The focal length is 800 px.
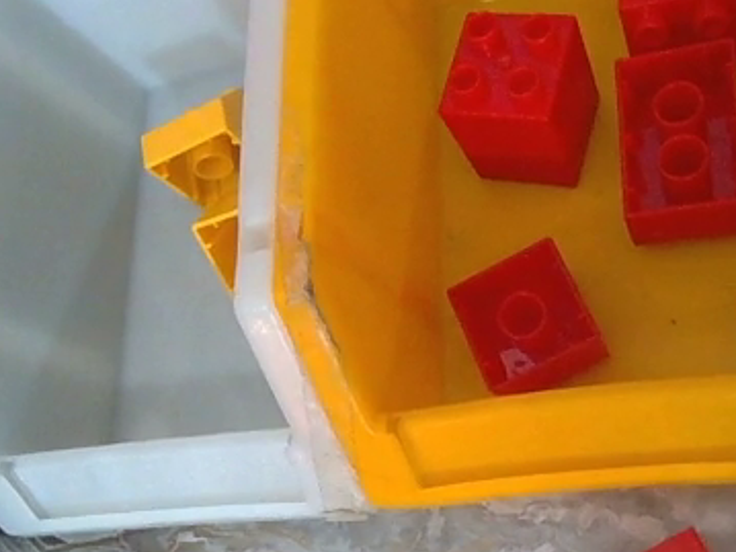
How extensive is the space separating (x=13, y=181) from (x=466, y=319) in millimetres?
150

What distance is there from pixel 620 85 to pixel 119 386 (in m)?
0.19

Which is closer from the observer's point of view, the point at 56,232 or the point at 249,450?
the point at 249,450

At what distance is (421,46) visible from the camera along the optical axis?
25.9cm

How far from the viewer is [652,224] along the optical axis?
0.20 metres

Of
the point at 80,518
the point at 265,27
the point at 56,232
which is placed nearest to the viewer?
the point at 265,27

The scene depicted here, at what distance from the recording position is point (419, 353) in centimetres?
21.8

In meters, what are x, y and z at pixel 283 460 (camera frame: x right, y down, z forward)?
(-0.021, 0.047, 0.205)

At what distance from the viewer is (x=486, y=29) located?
222 mm

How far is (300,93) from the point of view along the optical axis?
0.19 m

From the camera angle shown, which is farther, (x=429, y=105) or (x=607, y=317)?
(x=429, y=105)

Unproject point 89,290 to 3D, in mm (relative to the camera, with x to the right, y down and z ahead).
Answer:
(-93, 6, 286)

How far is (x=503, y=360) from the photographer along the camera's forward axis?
0.670 ft

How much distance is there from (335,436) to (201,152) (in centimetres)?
12.4

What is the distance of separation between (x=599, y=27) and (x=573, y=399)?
13.4 centimetres

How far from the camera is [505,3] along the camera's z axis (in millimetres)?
270

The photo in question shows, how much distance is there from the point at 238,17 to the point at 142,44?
4.0cm

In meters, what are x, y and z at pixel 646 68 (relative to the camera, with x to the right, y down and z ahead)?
(0.076, -0.056, 0.215)

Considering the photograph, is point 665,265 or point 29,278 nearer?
point 665,265

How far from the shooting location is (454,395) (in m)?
0.23

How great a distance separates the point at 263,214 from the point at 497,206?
87 mm

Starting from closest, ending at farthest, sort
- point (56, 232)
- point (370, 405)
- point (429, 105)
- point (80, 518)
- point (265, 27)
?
point (370, 405) → point (265, 27) → point (80, 518) → point (429, 105) → point (56, 232)

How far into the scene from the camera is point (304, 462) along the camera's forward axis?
0.654ft
